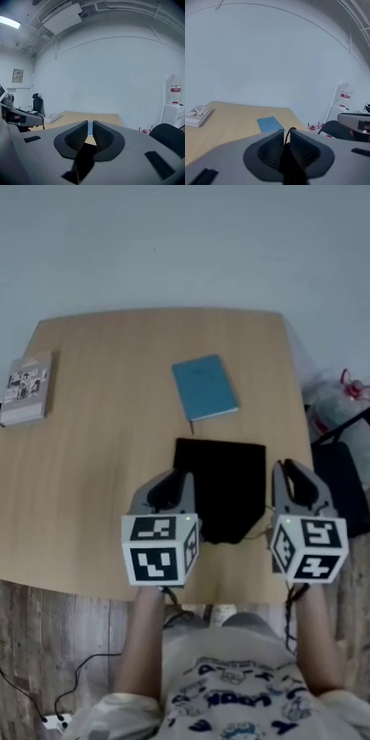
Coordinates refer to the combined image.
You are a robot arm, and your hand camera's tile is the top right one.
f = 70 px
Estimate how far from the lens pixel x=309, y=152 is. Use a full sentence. The distance between the lens and pixel x=309, y=152 is 2.3 in.
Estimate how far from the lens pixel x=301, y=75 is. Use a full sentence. The distance between the lens and pixel x=301, y=75 is 34.9 in.
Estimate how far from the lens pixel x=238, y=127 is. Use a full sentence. The distance between the lens and pixel x=238, y=127 is 17.0 in.
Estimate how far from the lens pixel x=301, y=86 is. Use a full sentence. The distance between the lens and pixel x=301, y=86 is 36.2 in.
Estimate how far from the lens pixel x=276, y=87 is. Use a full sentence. The distance between the lens and pixel x=276, y=87 is 33.7 in.
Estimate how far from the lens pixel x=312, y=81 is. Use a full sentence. The distance between the lens and pixel x=312, y=81 is 36.8 in.
